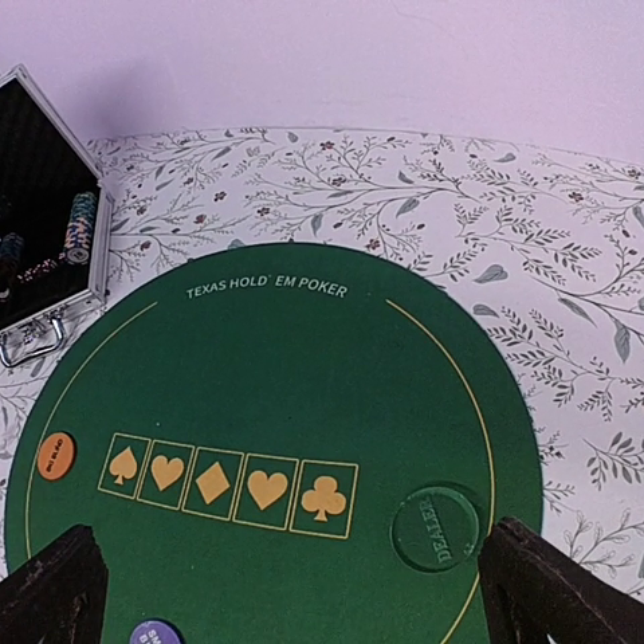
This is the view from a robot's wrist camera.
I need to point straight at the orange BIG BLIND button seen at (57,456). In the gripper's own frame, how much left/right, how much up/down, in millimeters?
223 left / 199 down

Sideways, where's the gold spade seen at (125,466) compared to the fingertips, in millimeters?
141 left

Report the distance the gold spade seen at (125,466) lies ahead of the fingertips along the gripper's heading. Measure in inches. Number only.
8.6

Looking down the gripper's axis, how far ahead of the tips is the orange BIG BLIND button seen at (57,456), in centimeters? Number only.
23.8

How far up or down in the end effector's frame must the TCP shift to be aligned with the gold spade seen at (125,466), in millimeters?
186 down

